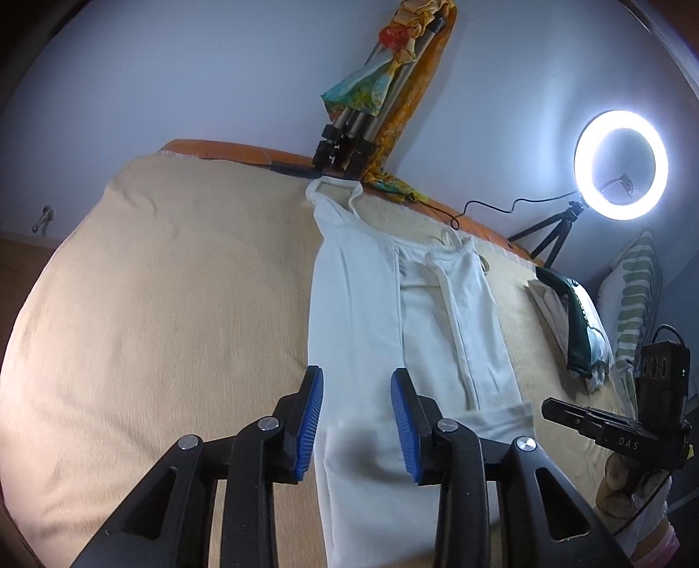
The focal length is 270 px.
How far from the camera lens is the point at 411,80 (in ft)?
0.847

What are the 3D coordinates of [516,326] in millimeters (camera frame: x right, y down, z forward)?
(220, 35, 313)

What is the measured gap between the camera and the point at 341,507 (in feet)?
0.389

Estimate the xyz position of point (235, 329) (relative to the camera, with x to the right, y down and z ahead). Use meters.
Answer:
(-0.080, 0.019, 0.170)

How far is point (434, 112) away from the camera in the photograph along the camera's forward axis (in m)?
0.327

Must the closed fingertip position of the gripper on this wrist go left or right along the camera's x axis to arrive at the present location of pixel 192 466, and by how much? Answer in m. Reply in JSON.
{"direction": "left", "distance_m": 0.043}

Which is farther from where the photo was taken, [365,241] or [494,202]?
[494,202]

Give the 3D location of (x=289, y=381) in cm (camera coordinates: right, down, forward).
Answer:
(-4.1, 5.2, 16.4)

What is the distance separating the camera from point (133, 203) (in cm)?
18.9

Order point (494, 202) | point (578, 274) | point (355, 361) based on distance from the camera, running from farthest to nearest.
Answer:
1. point (578, 274)
2. point (494, 202)
3. point (355, 361)

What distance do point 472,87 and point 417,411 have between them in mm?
447

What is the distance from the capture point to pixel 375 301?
22.8 cm

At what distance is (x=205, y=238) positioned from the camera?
0.203 m

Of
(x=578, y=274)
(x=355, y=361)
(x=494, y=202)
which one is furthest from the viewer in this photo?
(x=578, y=274)

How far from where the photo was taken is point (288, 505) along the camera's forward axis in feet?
0.383

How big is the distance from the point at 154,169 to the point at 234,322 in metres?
0.237

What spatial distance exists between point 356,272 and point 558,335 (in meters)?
0.359

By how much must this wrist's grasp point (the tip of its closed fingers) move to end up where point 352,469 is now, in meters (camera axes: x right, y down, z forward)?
(0.000, 0.065, 0.006)

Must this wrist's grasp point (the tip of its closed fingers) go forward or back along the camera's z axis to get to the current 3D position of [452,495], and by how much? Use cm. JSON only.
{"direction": "back", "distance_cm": 8.3}

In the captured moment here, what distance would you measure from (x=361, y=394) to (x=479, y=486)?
126 millimetres

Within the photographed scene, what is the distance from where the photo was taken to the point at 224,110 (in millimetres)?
294

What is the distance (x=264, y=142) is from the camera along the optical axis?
0.352m

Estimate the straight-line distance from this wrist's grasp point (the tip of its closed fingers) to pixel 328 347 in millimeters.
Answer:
56

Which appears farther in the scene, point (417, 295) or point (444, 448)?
point (417, 295)

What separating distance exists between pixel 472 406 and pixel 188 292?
24.4cm

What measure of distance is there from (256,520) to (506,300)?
0.392 meters

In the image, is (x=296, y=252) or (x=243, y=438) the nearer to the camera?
(x=243, y=438)
